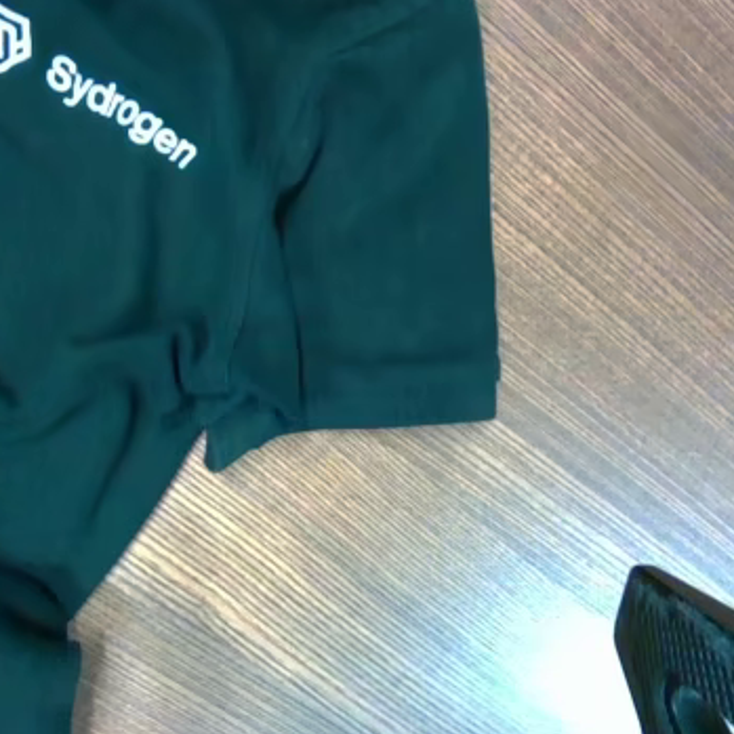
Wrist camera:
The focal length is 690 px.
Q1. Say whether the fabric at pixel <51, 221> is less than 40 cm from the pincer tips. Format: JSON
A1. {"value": true}

